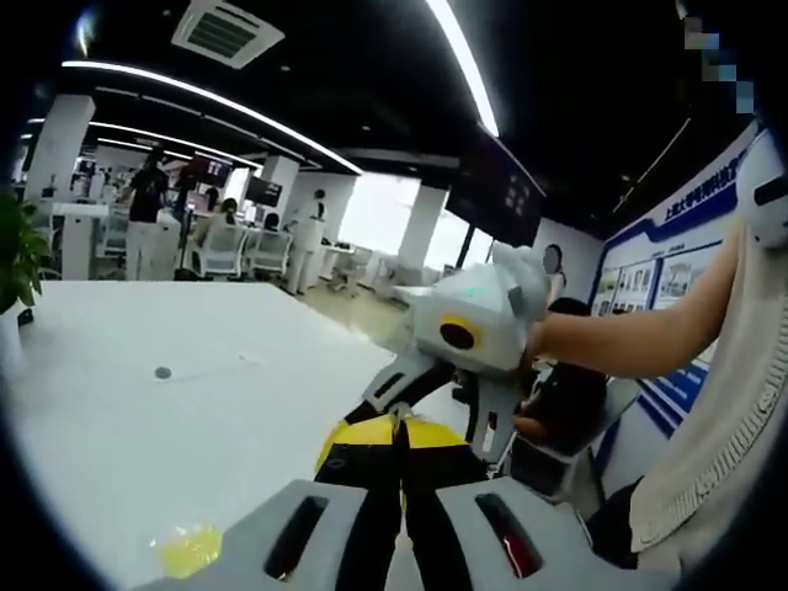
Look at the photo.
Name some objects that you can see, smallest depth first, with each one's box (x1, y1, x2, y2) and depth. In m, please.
1. white office chair: [504, 379, 640, 504], 0.725 m
2. black hanging monitor: [447, 128, 544, 246], 0.859 m
3. white office chair: [192, 224, 247, 278], 2.185 m
4. black hanging monitor: [181, 156, 231, 188], 2.222 m
5. white office chair: [247, 230, 293, 275], 2.973 m
6. black hanging monitor: [246, 177, 282, 207], 3.128 m

